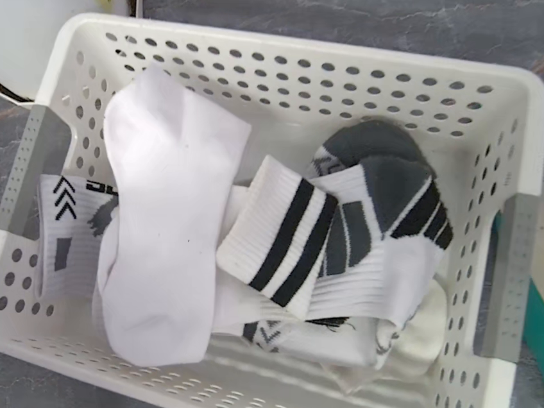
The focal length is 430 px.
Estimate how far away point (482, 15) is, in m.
0.32
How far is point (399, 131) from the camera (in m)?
0.28
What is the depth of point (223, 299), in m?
0.25
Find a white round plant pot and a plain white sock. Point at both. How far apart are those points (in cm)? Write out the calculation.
White round plant pot: at (0, 3), depth ≈ 25.6 cm
Plain white sock: at (175, 142), depth ≈ 26.9 cm
Offset in the image plane ≈ 12.7 cm
Depth offset = 26.9 - 25.6 = 1.3 cm
Distance = √(offset in the image plane² + depth offset²) = √(12.7² + 1.3²) = 12.8 cm
